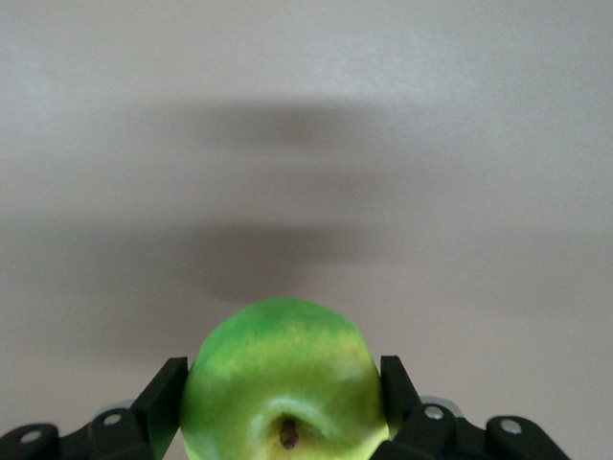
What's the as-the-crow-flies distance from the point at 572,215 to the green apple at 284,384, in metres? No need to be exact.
0.29

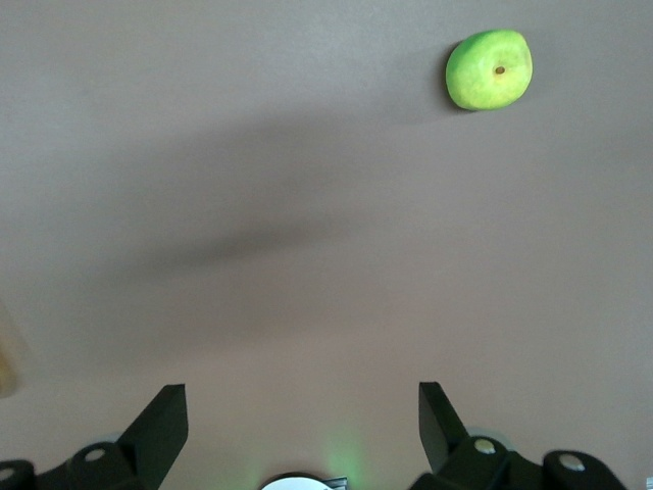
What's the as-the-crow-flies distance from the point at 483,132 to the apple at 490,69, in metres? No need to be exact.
0.09

